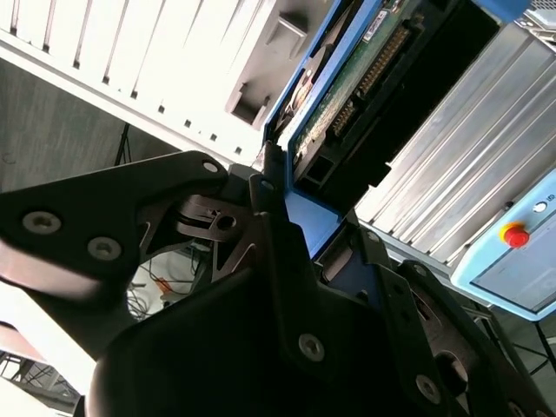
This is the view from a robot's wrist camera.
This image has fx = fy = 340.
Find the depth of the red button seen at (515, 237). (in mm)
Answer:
480 millimeters
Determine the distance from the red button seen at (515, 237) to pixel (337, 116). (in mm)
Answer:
488 millimeters
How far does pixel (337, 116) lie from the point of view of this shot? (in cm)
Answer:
11.6 centimeters
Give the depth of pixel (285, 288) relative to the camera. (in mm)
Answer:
76 millimeters
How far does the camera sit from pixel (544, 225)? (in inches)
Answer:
19.5 inches
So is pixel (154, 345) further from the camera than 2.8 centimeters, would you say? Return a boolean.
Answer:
True
